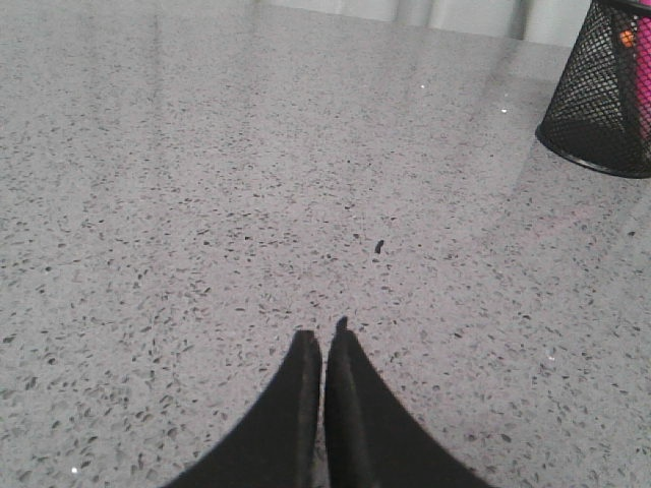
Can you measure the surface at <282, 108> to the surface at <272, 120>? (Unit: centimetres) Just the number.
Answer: 2.2
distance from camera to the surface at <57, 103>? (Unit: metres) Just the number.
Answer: 0.296
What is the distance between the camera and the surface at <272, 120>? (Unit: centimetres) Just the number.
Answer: 31.8
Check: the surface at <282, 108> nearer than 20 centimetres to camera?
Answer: no
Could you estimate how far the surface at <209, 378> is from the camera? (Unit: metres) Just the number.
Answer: 0.158
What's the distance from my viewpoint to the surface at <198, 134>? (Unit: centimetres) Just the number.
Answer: 28.9
